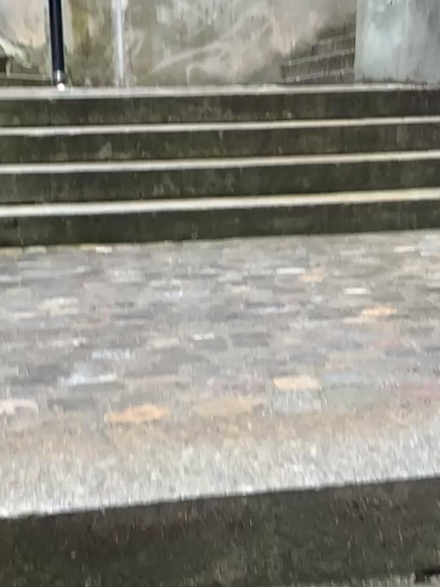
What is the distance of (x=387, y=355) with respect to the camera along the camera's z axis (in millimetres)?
2300

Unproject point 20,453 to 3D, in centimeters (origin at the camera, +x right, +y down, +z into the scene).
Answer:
(-34, 27, 165)

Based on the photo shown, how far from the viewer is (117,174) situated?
456cm

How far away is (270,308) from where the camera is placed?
285 cm

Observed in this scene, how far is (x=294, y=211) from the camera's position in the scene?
446cm

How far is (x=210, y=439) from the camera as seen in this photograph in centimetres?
171

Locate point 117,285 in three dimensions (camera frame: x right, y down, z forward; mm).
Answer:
(-336, -25, 3252)

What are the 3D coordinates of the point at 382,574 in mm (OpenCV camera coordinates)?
(248, 428, 1522)

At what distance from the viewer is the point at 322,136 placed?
502 centimetres

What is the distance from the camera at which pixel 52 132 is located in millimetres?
4772

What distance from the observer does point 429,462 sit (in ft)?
5.19

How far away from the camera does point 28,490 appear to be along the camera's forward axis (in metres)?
1.49

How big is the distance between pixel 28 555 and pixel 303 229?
10.1 feet
